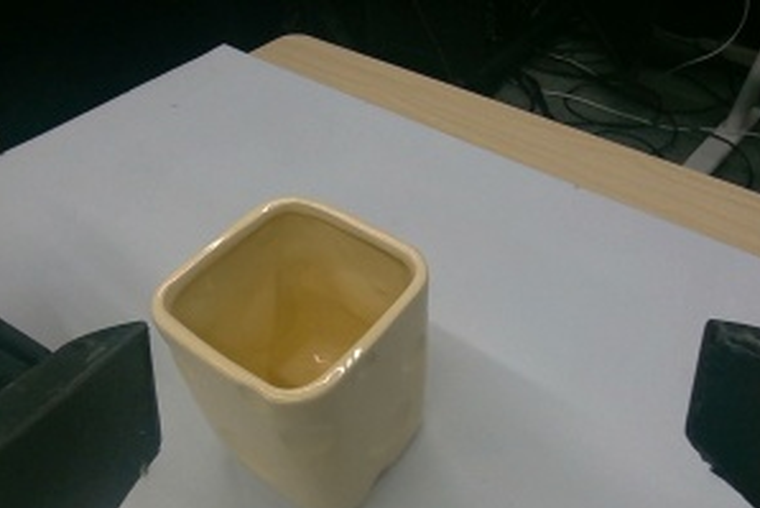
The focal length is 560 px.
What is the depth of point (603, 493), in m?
0.251
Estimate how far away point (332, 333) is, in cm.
27.7
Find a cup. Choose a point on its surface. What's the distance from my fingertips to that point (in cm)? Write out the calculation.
Where the fingertips would meet: at (412, 338), depth ≈ 11.2 cm
Cup: at (289, 312), depth ≈ 26.7 cm
Forward = object depth - fingertip depth = 26.7 - 11.2 = 15.5 cm
Right of the fingertips ≈ -4.7 cm
Down from the fingertips ≈ -0.3 cm
Straight-line distance = √(forward² + right² + down²) = √(15.5² + (-4.7)² + (-0.3)²) = 16.2 cm
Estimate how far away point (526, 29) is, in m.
1.753
